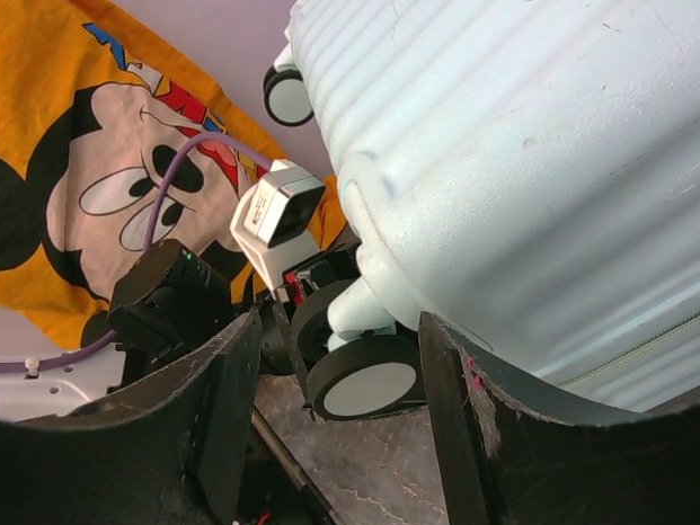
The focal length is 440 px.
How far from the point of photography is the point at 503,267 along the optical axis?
154mm

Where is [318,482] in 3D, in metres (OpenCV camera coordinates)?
(-0.032, 0.226, 0.450)

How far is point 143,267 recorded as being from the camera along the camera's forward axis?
11.62 inches

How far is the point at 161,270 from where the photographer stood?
0.916 feet

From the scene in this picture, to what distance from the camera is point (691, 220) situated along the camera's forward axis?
0.14 metres

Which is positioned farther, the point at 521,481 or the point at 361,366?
the point at 361,366

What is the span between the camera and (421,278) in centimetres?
16.2

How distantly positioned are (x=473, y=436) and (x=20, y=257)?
505 millimetres

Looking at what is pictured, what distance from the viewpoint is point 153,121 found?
481 mm

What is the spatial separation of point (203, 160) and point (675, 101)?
48.3 cm

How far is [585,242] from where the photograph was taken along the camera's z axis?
0.485ft

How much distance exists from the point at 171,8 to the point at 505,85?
59.8 cm

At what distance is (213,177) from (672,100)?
18.81 inches

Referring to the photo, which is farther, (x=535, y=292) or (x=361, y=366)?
(x=361, y=366)

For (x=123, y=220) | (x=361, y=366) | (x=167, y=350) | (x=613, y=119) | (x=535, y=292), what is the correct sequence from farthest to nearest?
(x=123, y=220), (x=167, y=350), (x=361, y=366), (x=535, y=292), (x=613, y=119)

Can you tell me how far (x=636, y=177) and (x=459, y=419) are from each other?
97 mm

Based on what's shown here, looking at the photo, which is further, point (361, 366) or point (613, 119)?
point (361, 366)

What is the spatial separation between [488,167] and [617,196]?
41mm

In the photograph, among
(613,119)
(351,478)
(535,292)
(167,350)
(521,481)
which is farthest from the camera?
(351,478)

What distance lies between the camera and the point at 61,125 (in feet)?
1.39

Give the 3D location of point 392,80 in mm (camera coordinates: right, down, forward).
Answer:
(21, -88, 214)

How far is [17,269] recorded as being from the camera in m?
0.45

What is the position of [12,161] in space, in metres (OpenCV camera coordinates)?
(-0.314, -0.094, 0.404)
